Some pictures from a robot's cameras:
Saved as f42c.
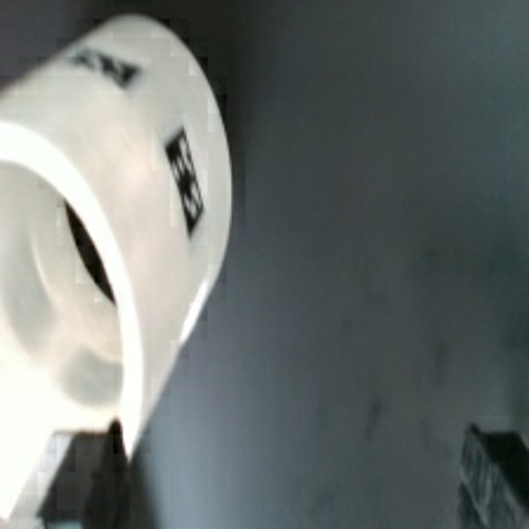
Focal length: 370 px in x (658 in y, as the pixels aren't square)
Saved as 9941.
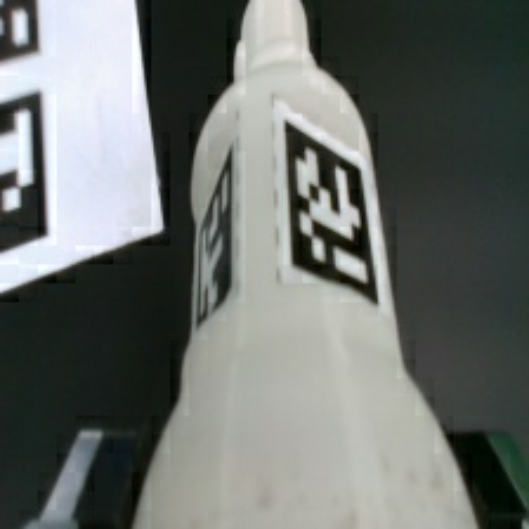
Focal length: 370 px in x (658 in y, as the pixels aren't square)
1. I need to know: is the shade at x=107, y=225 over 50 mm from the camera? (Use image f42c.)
Yes
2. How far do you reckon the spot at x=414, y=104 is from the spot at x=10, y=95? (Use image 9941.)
About 218 mm
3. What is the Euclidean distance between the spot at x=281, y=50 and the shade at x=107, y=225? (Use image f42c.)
About 109 mm
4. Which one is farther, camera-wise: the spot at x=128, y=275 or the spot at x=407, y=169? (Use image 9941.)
The spot at x=407, y=169
